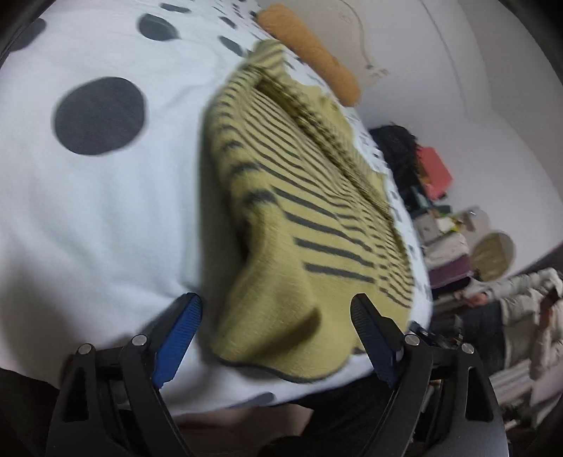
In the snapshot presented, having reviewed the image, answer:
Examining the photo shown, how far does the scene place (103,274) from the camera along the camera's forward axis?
6.1cm

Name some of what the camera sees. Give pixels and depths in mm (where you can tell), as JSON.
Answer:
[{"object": "orange bolster pillow", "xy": [312, 52], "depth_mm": 867}, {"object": "seated person", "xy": [520, 309]}]

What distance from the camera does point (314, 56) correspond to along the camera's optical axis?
881 millimetres

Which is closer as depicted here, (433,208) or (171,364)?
(171,364)

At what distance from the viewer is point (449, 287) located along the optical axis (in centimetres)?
120.9

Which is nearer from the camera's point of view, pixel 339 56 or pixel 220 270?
pixel 220 270

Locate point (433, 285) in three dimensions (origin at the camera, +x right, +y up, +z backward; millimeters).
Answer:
(1157, -369, -1252)

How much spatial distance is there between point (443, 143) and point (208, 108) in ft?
9.68

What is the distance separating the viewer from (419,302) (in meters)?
0.52

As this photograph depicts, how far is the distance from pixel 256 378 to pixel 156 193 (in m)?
0.11

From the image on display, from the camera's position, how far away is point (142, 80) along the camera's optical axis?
87 mm

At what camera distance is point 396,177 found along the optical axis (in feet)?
5.54

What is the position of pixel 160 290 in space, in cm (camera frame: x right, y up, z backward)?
(-4.8, -2.3, -7.9)

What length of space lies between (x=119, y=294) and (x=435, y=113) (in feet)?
9.46

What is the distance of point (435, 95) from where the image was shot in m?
1.50

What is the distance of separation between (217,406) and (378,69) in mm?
2378

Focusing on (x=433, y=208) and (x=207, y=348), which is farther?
(x=433, y=208)

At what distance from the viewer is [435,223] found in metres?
1.53
